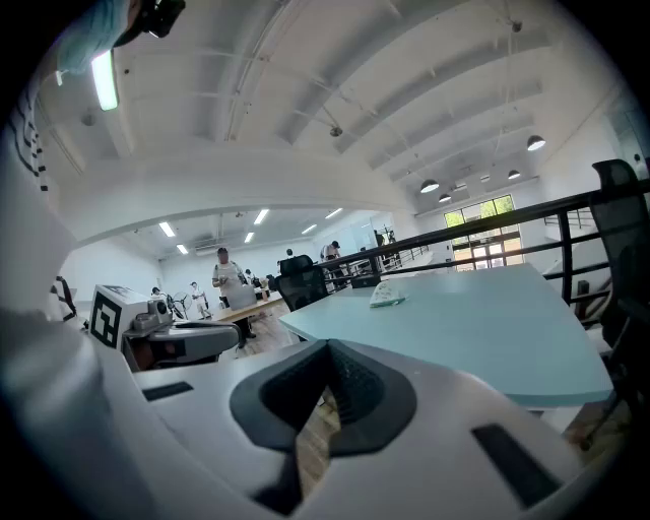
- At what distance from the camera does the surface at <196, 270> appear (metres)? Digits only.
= 4.726
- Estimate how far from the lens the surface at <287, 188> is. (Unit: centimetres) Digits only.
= 269.9
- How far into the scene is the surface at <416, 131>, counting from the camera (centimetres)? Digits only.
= 303.9
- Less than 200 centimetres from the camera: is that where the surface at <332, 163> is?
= No
